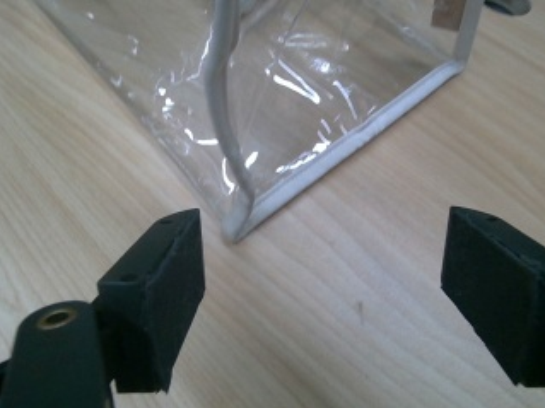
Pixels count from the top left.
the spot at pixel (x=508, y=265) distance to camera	7.0 cm
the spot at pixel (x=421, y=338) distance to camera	16.1 cm
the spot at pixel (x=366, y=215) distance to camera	18.9 cm
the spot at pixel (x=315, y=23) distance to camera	26.0 cm
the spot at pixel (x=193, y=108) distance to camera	21.5 cm
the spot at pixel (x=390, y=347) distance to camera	15.8 cm
